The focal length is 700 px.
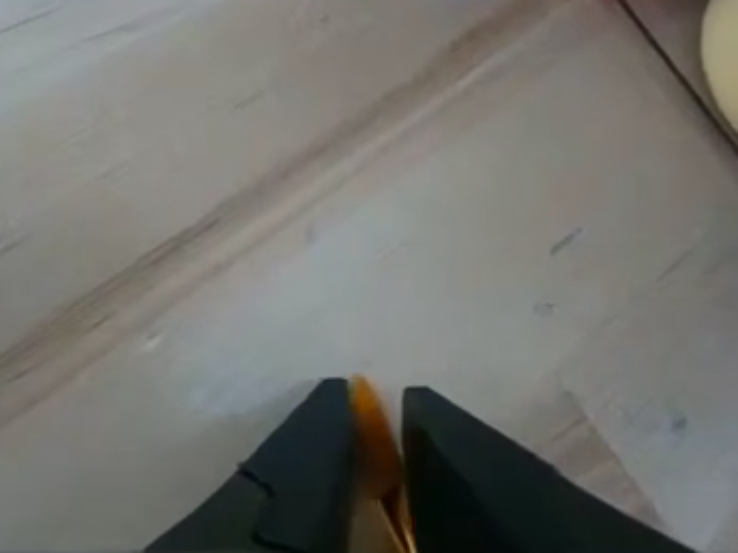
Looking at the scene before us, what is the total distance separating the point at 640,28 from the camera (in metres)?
0.152

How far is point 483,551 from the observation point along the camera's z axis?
0.073m

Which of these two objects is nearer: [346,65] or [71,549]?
[71,549]

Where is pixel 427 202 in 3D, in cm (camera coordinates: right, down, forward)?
(1.0, -1.3, 12.5)

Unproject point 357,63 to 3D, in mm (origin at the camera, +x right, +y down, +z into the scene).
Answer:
(-2, -38, 125)

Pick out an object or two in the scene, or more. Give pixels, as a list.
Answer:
- brush (365, 414)

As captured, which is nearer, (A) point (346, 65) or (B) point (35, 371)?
(B) point (35, 371)

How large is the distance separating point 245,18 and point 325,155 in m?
0.027

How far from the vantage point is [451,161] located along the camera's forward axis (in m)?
0.128

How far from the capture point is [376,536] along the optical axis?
0.106 m

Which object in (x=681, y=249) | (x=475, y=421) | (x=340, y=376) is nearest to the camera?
(x=475, y=421)

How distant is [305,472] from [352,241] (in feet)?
0.167

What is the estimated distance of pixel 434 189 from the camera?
0.126m

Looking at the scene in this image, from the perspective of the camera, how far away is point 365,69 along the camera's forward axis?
0.126 m

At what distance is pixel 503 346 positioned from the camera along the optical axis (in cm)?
12.4

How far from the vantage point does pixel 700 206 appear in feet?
0.487

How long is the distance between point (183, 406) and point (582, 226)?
82mm
